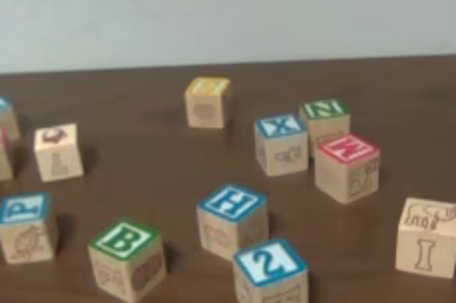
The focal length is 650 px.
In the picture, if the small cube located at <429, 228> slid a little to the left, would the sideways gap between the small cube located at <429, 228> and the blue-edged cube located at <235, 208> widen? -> No
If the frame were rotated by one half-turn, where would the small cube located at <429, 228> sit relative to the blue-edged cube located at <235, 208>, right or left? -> Left
